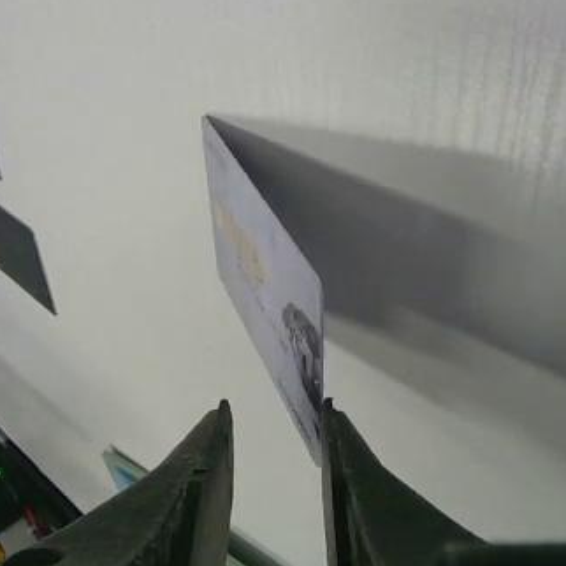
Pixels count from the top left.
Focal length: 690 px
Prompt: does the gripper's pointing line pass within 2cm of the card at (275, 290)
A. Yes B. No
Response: A.

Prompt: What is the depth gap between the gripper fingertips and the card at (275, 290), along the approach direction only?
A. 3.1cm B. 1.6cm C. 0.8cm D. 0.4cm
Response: A.

